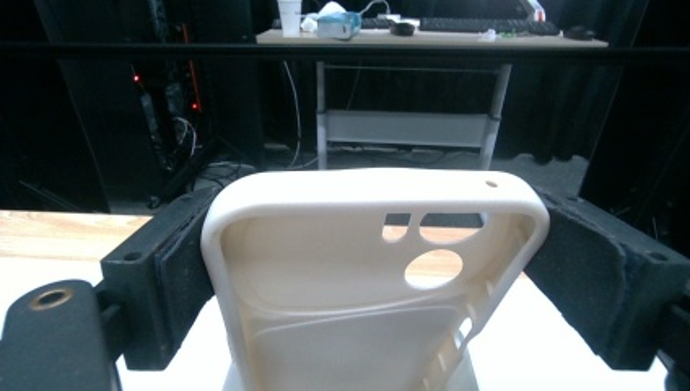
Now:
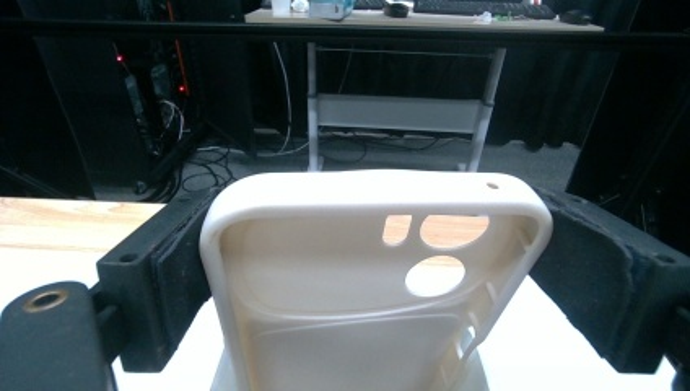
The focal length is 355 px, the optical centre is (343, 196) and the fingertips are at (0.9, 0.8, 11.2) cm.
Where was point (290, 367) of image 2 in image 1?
[291, 364]
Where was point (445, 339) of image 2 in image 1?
[442, 330]
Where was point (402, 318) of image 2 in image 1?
[400, 311]
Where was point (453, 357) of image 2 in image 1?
[451, 346]
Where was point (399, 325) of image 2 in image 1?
[397, 317]
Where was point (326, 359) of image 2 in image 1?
[328, 355]
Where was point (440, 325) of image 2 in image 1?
[437, 316]
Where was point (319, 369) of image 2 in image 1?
[322, 364]
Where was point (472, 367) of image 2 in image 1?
[463, 364]
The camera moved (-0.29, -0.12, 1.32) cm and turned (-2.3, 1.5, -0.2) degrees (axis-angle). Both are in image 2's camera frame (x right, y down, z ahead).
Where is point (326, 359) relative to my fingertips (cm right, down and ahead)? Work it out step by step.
Same point in image 1: (328, 355)
Lens distortion: small
Without the rotation = (328, 355) rotated by (2.3, -1.5, 0.2) degrees = (318, 338)
Disparity in y = 338 - 359 = -21 px
Pixels from centre = 338 - 196 = 142 px
Depth = (focal length * move down - pixels from centre * move ahead) / disparity = (355 * (-0.12) - 142 * 1.32) / (-21) = (-42.6 - 187.44) / (-21) = -230.04 / (-21) = 11.0 cm
Right of the camera = (x - centre x) * depth / focal length = (326 - 343) * 11.0 / 355 = -0.5 cm
Down from the camera = (y - centre y) * depth / focal length = (359 - 196) * 11.0 / 355 = 5.1 cm
Offset = (right, down, depth) - fingertips = (-0.5, 5.1, 11.0) - (0.9, 0.8, 11.2) = (-1.4, 4.3, -0.2) cm
Between the fingers? no
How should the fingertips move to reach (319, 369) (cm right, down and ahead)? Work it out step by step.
Same point in image 1: (322, 364)
Lens distortion: small
Without the rotation = (322, 364) rotated by (2.3, -1.5, 0.2) degrees = (313, 347)
Disparity in y = 347 - 369 = -22 px
Pixels from centre = 347 - 196 = 151 px
Depth = (focal length * move down - pixels from centre * move ahead) / disparity = (355 * (-0.12) - 151 * 1.32) / (-22) = (-42.6 - 199.32) / (-22) = -241.92 / (-22) = 11.0 cm
Right of the camera = (x - centre x) * depth / focal length = (319 - 343) * 11.0 / 355 = -0.7 cm
Down from the camera = (y - centre y) * depth / focal length = (369 - 196) * 11.0 / 355 = 5.4 cm
Offset = (right, down, depth) - fingertips = (-0.7, 5.4, 11.0) - (0.9, 0.8, 11.2) = (-1.6, 4.6, -0.2) cm
Between the fingers? no
